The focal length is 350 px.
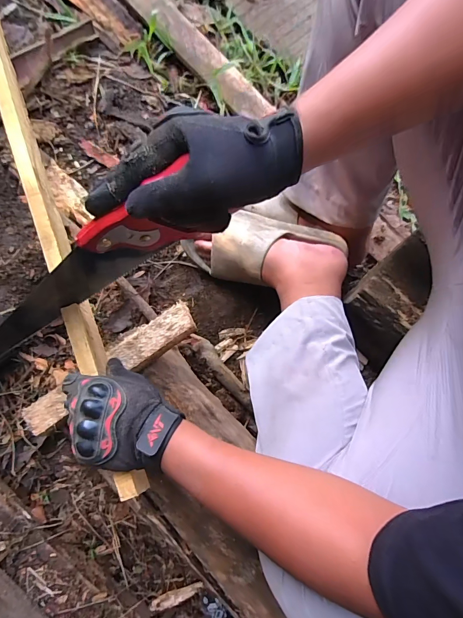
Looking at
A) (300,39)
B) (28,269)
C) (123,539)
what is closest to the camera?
(123,539)

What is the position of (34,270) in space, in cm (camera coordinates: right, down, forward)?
(-36.3, -6.4, 63.6)

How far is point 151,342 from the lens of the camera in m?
0.475

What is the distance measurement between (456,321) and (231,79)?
2.121ft

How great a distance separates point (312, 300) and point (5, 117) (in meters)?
0.524

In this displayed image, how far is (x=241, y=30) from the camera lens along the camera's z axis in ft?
2.731

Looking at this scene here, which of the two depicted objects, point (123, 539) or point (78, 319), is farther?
point (123, 539)

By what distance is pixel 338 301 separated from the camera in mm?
545

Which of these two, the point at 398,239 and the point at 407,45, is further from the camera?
the point at 398,239

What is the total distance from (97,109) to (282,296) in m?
0.551

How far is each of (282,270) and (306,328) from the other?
10.6 centimetres

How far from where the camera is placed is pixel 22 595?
394 mm

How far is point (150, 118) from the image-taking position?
0.779 m

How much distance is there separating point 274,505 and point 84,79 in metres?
0.848

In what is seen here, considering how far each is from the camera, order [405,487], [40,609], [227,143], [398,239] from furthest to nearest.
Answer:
1. [398,239]
2. [40,609]
3. [405,487]
4. [227,143]

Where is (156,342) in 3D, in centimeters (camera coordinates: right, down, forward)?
(-10.4, 5.1, 47.5)

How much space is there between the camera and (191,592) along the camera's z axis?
0.555 m

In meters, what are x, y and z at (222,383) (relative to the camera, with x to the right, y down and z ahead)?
(-0.018, 0.139, 0.616)

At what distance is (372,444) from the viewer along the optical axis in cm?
38.8

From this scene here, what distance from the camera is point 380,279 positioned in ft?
1.862

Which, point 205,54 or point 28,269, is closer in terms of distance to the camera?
point 28,269

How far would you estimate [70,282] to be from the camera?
0.416 metres

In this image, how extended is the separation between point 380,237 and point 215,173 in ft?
1.840
